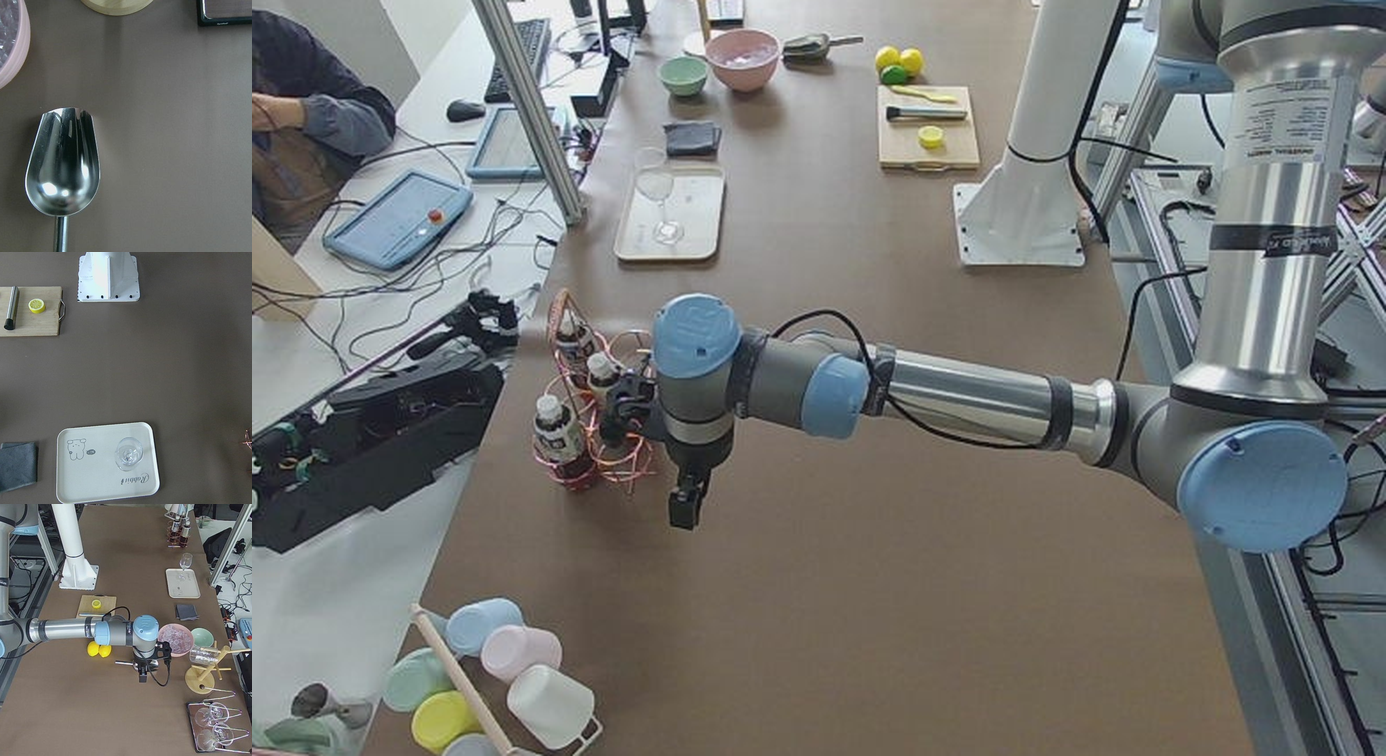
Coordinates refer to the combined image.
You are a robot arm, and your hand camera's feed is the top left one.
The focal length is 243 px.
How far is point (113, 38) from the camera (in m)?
0.364
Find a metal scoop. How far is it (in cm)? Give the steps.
Pixel: (62, 168)
Edge pixels: (27, 170), (98, 188)
Apparent size = √((98 − 27)² + (188 − 170)²) = 73 px
Actual size ≈ 9.8 cm
Depth = focal length × actual size / apparent size = 243 × 9.8 / 73 = 32.6 cm
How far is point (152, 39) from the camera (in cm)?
36.6
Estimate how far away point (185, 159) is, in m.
0.365
